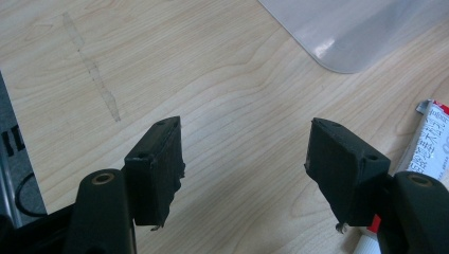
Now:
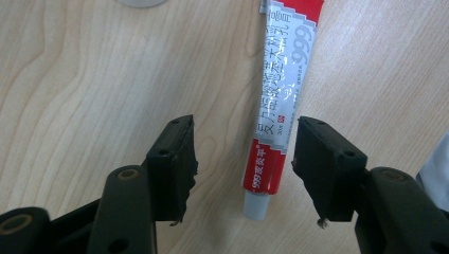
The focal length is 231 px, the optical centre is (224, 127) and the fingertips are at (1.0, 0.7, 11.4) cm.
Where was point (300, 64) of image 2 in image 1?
[447, 155]
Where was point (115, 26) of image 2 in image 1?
[304, 72]
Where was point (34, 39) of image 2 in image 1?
[245, 55]
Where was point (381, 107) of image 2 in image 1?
out of view
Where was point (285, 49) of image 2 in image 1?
[438, 138]
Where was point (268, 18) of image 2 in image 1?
[429, 113]
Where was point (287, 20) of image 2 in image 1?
[445, 121]
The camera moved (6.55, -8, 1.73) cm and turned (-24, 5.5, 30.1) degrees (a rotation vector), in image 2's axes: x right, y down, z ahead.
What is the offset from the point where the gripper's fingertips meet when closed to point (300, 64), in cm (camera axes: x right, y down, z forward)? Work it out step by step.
Match in image 1: (447, 155)
Lens distortion: small
Without the rotation = (447, 155) rotated by (24, -5.5, -30.1) degrees = (394, -58)
Shift in y = -58 - 64 = -122 px
Pixels from centre = -58 - 127 = -185 px
Depth = (focal length * move down - pixels from centre * move ahead) / shift = (231 * (-8) - (-185) * 1.73) / (-122) = (-1848 - (-320.05)) / (-122) = -1527.95 / (-122) = 12.5 cm
Right of the camera = (x - centre x) * depth / focal length = (300 - 224) * 12.5 / 231 = 4.1 cm
Down from the camera = (y - centre y) * depth / focal length = (64 - 127) * 12.5 / 231 = -3.4 cm
Offset = (right, down, depth) - fingertips = (4.1, -3.4, 12.5) - (1.0, 0.7, 11.4) = (3.1, -4.1, 1.1) cm
Would closing now pinch that exact spot? no
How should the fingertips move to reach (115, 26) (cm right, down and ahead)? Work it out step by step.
Match in image 1: (304, 72)
Lens distortion: small
Without the rotation = (304, 72) rotated by (24, -5.5, -30.1) degrees = (222, -80)
Shift in x = 222 - 115 = 107 px
Pixels from centre = 222 - 224 = -2 px
Depth = (focal length * move right - pixels from centre * move ahead) / shift = (231 * 6.55 - (-2) * 1.73) / 107 = (1513.05 - (-3.46)) / 107 = 1516.51 / 107 = 14.2 cm
Right of the camera = (x - centre x) * depth / focal length = (115 - 224) * 14.2 / 231 = -6.7 cm
Down from the camera = (y - centre y) * depth / focal length = (26 - 127) * 14.2 / 231 = -6.2 cm
Offset = (right, down, depth) - fingertips = (-6.7, -6.2, 14.2) - (1.0, 0.7, 11.4) = (-7.7, -6.9, 2.8) cm
Would closing now pinch that exact spot? no
